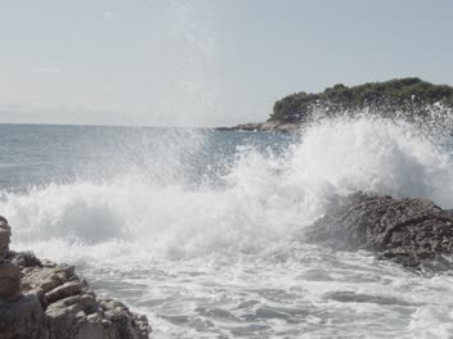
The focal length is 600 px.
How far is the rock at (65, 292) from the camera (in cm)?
552.1
